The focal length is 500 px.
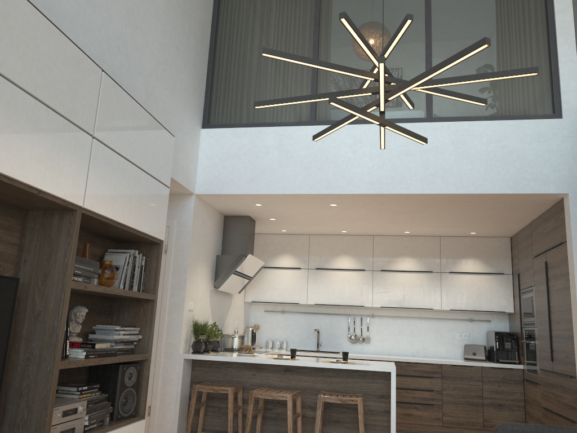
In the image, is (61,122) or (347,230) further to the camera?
(347,230)

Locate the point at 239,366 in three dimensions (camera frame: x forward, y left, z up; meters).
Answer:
(4.78, 0.47, -1.43)

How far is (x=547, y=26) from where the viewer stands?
4.78 meters

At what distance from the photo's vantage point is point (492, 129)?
15.1 ft

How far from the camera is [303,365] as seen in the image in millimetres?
4451

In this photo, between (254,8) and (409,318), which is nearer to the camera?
(254,8)

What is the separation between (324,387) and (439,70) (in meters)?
3.47

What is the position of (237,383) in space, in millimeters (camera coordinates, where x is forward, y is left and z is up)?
(4742, 484, -1585)

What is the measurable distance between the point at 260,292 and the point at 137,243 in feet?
11.2

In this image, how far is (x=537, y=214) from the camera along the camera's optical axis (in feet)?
16.9

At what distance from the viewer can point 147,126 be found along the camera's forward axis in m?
3.28

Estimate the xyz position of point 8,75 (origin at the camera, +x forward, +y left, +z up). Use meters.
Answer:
(2.07, 1.16, 0.58)

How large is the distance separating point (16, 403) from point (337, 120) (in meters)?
3.61

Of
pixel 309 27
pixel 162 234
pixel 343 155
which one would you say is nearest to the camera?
pixel 162 234

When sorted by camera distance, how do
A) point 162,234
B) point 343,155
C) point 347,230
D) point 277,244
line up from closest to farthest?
point 162,234, point 343,155, point 347,230, point 277,244

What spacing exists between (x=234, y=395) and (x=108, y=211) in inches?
103

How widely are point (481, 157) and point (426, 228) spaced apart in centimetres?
164

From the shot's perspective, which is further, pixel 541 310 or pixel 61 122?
pixel 541 310

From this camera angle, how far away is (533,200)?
463 cm

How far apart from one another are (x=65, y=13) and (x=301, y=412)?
3562 millimetres

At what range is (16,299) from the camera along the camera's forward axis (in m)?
2.39

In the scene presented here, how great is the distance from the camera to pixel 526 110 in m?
4.64

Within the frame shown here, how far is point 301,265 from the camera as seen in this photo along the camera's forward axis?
22.2 ft
